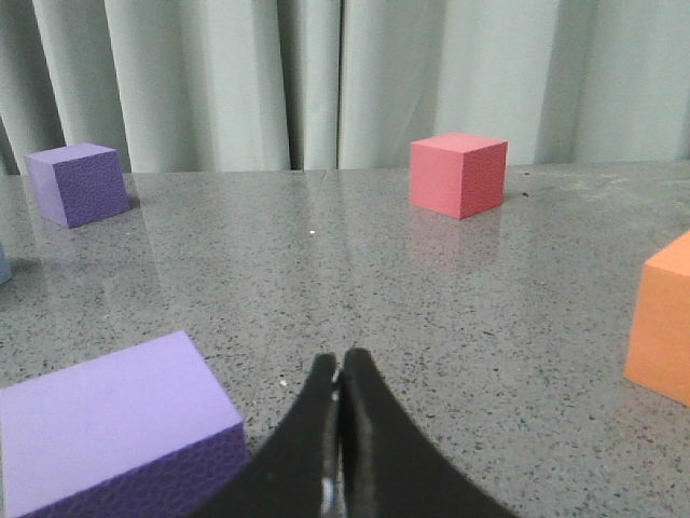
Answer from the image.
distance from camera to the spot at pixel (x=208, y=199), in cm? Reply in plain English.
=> Roughly 54.5 cm.
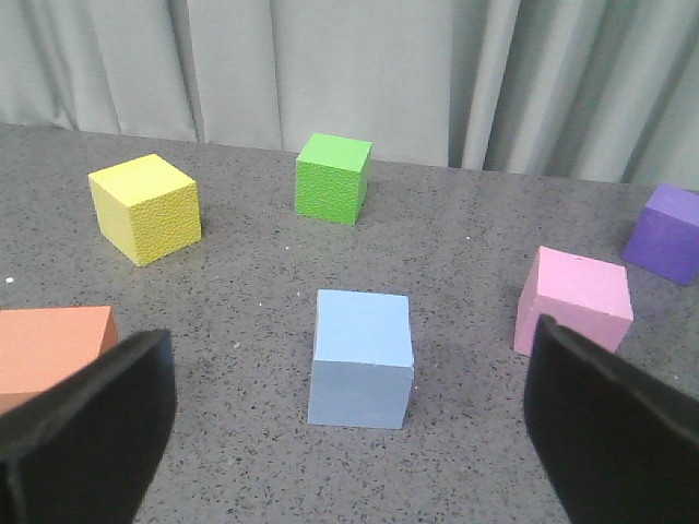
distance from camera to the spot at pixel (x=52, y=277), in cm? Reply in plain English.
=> Roughly 42.3 cm.
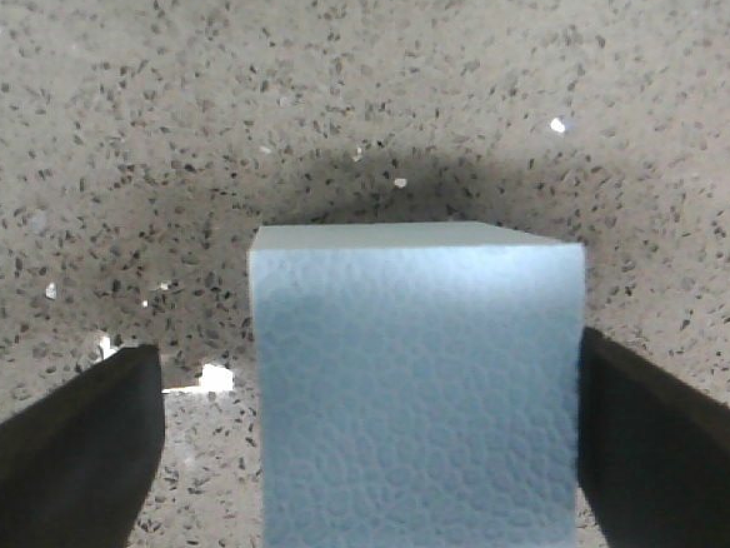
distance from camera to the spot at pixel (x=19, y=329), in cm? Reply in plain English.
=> Roughly 15.8 cm.
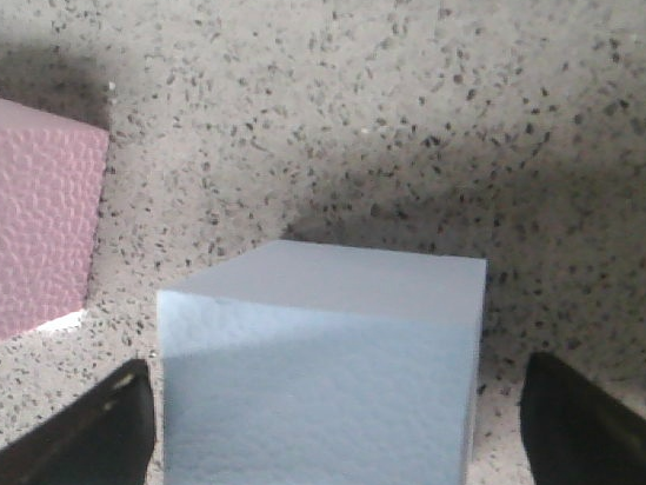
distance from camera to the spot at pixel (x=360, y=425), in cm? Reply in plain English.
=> Roughly 10.2 cm.
